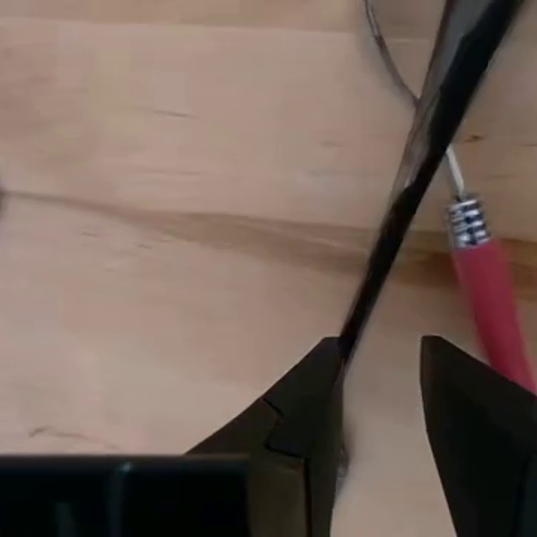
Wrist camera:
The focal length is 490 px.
* **fingertip-nearest of the red-handled utensil, the dark grey fork:** the red-handled utensil
